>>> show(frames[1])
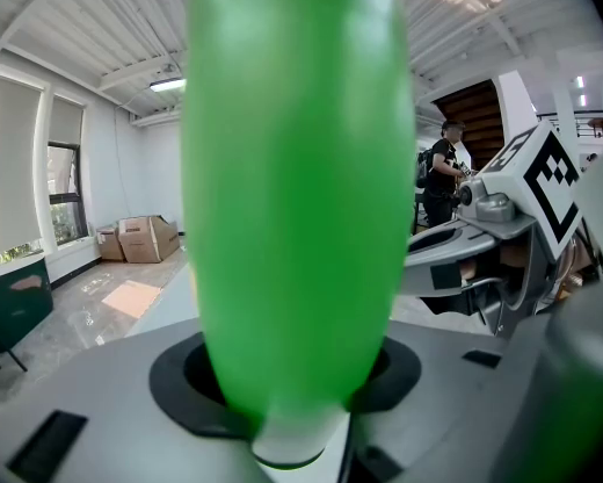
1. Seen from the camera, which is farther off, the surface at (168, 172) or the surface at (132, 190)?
The surface at (168, 172).
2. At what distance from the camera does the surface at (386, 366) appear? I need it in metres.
0.12 m.
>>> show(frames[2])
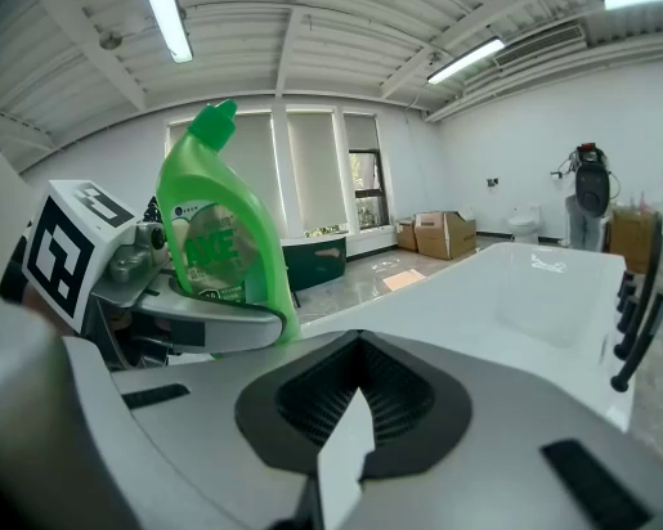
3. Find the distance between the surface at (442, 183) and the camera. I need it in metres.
3.28 m.
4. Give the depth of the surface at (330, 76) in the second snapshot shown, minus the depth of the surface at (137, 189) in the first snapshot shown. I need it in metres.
-0.47 m.
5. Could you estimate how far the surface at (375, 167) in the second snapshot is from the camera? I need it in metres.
3.13 m.
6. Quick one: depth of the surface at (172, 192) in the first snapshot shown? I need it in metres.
2.93 m.
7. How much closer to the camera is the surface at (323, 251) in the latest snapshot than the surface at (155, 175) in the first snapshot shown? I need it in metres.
0.42 m.
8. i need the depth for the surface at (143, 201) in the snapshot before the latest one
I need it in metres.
2.67 m.
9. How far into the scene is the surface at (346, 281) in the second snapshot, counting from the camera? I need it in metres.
2.34 m.
